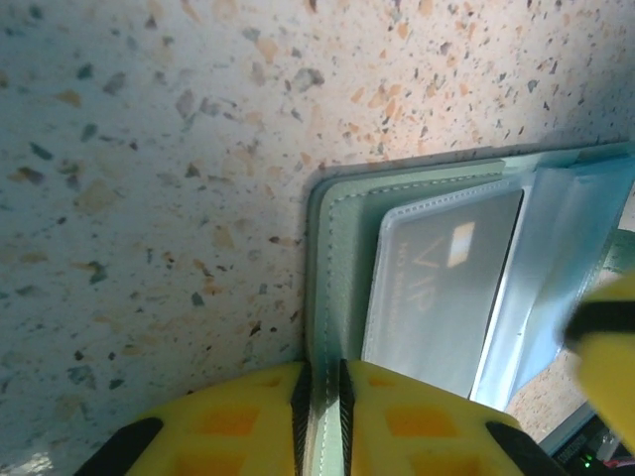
In camera coordinates, the spot at (134, 299) has a depth of 6 cm.
Looking at the spot at (310, 179) and the spot at (470, 260), what sits nearer the lens is the spot at (310, 179).
The distance of the spot at (561, 65) from the spot at (470, 260) is about 6 cm.
